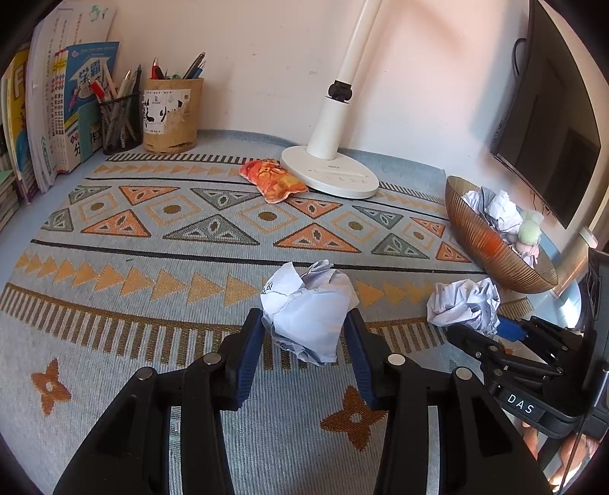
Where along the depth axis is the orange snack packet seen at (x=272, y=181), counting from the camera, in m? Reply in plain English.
Looking through the camera, the orange snack packet seen at (x=272, y=181) is about 0.252 m away.
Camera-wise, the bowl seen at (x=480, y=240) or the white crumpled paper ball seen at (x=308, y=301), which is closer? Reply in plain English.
Of the bowl seen at (x=480, y=240) and the white crumpled paper ball seen at (x=308, y=301), the one in front from the camera's view is the white crumpled paper ball.
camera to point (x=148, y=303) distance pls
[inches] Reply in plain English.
Point (x=148, y=303) sits 5.2 in from the camera.
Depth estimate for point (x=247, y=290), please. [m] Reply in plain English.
Measured from the camera, point (x=247, y=290) is 0.165 m away.
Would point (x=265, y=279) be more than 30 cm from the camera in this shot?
No.
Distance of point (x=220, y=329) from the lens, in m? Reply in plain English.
Measured from the camera, point (x=220, y=329) is 0.137 m away.
